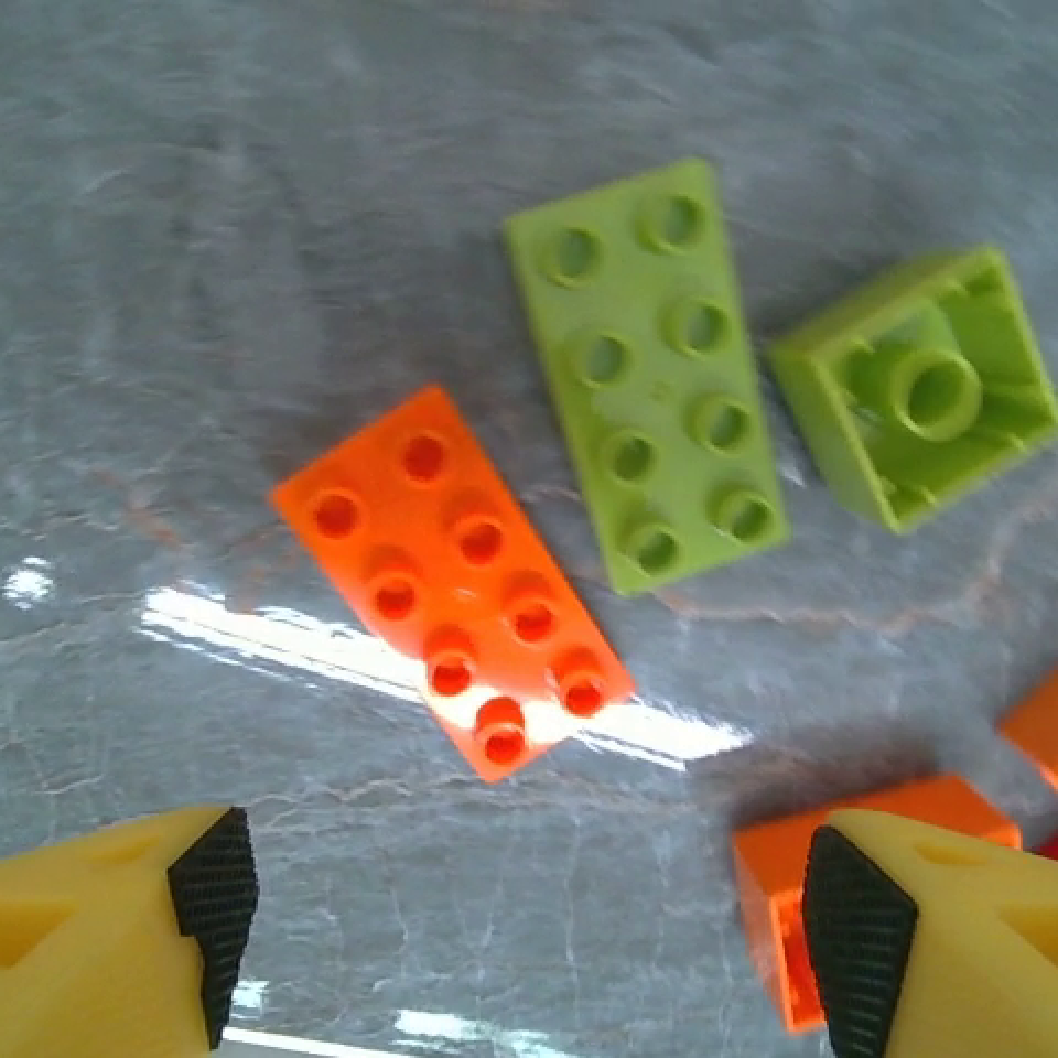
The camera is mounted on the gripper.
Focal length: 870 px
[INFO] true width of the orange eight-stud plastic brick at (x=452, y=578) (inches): 1.2
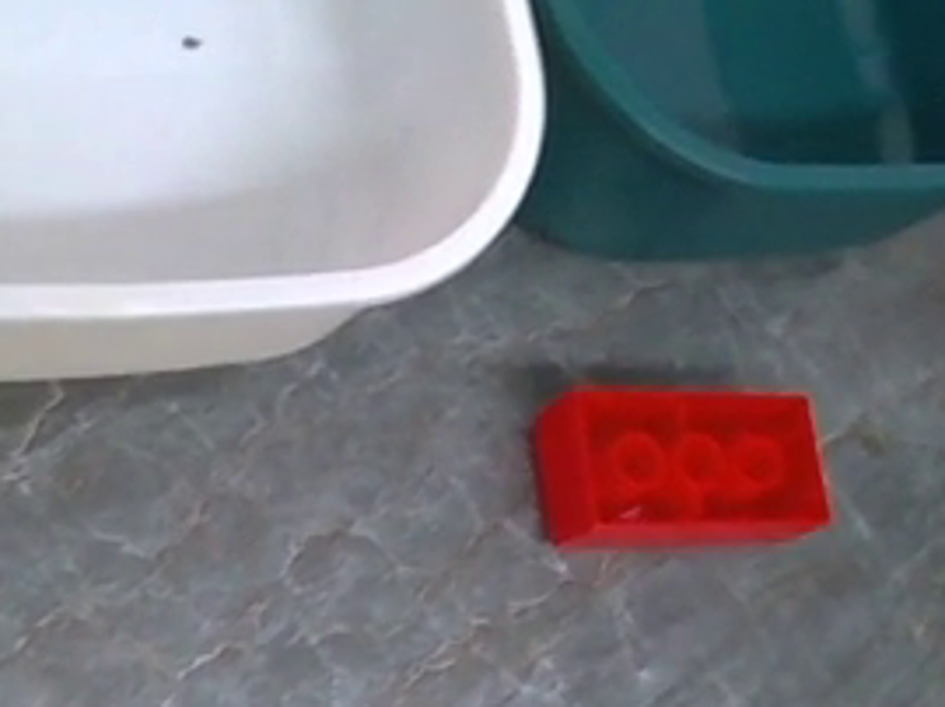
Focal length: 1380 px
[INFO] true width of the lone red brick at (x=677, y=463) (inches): 1.4
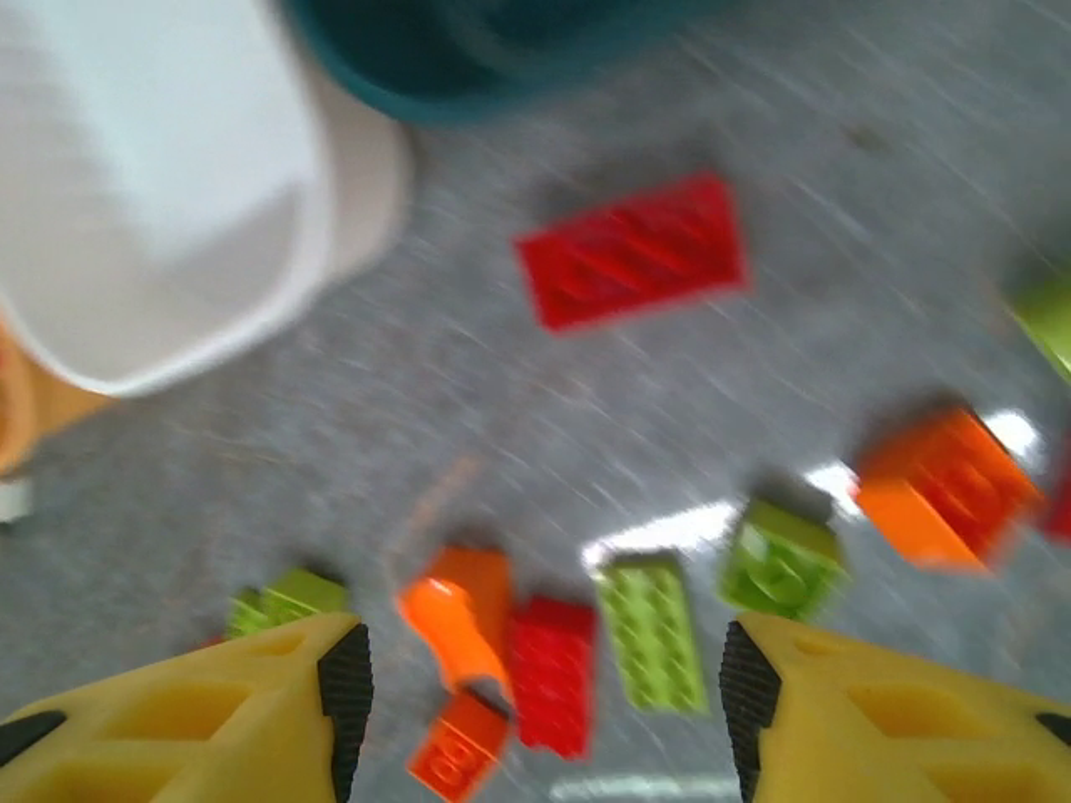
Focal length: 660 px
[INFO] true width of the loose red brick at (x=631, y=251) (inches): 1.3
